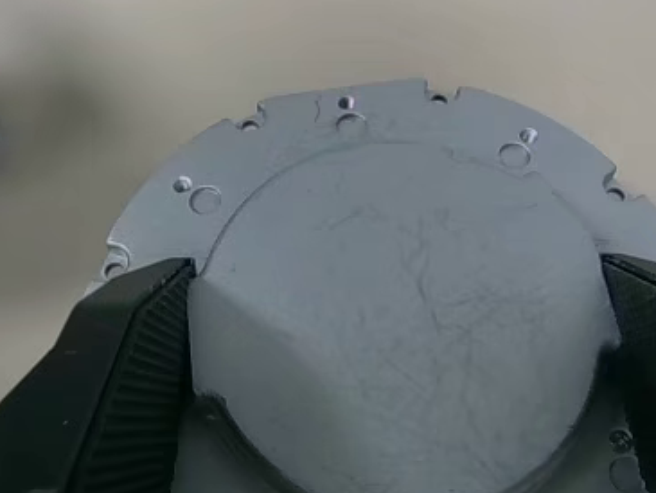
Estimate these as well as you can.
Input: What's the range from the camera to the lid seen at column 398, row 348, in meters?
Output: 0.091
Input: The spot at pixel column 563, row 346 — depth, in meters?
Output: 0.091
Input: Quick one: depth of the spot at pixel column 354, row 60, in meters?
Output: 0.172
